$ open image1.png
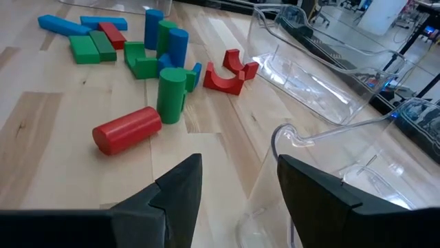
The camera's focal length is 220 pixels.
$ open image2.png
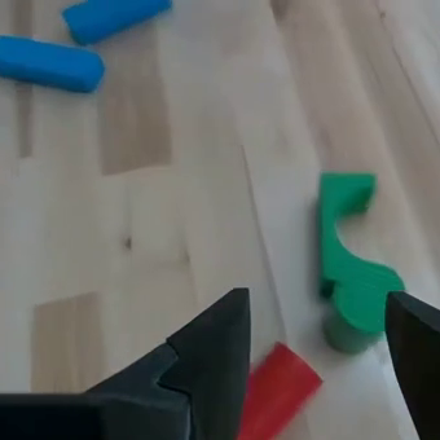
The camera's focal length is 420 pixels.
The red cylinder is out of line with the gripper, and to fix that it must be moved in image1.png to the right.
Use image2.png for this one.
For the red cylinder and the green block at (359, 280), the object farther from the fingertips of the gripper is the red cylinder.
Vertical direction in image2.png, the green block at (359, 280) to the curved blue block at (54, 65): up.
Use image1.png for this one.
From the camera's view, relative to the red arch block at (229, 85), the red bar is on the left.
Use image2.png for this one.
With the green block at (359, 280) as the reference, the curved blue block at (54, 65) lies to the left in the picture.
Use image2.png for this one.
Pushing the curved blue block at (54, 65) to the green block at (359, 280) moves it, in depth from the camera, closer
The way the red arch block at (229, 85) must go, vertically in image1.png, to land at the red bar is up.
